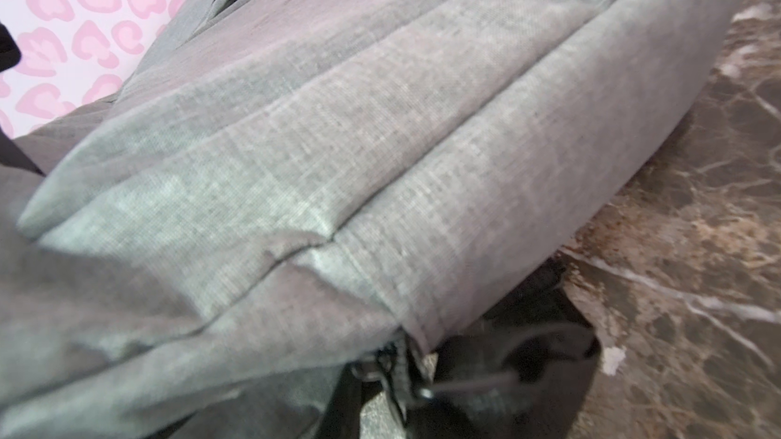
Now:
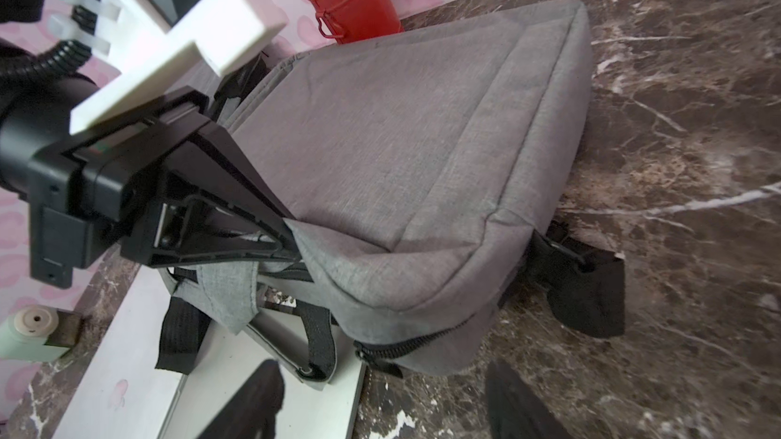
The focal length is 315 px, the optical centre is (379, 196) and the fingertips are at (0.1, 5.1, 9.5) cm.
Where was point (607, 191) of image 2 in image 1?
[640, 241]
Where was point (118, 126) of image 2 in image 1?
out of view
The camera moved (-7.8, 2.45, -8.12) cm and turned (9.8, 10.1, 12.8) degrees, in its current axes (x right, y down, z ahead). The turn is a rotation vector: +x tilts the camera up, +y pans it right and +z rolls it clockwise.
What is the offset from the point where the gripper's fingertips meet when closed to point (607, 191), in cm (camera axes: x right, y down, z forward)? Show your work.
Match in image 1: (640, 241)
Lens distortion: small
Corrected for the turn = (640, 241) rotated by (-9.8, -10.1, -12.8) degrees = (571, 240)
Parallax in y = 240 − 191 = 49 px
Pixels from centre = 240 − 196 = 44 px
Depth = (focal length × move down − pixels from centre × move ahead) ÷ parallax = (315 × 2.45 − 44 × (-8.12)) ÷ 49 = (771.75 − (-357.28)) ÷ 49 = 1129.03 ÷ 49 = 23.0 cm
Right of the camera = (x − centre x) × depth ÷ focal length = (607 − 379) × 23.0 ÷ 315 = 16.6 cm
Down from the camera = (y − centre y) × depth ÷ focal length = (191 − 196) × 23.0 ÷ 315 = -0.4 cm
From the fingertips = (right, down, depth) − fingertips = (16.6, -0.4, 23.0) − (0.1, 5.1, 9.5) = (16.5, -5.5, 13.5) cm
Between the fingers? no
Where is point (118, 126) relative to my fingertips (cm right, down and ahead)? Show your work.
Match in image 1: out of view, so can't triangulate
Depth ≈ 13.7 cm
Right of the camera ≈ -11.4 cm
Down from the camera ≈ -2.9 cm
From the fingertips = (right, down, depth) − fingertips = (-11.4, -2.9, 13.7) − (0.1, 5.1, 9.5) = (-11.5, -8.0, 4.2) cm
Between the fingers? no
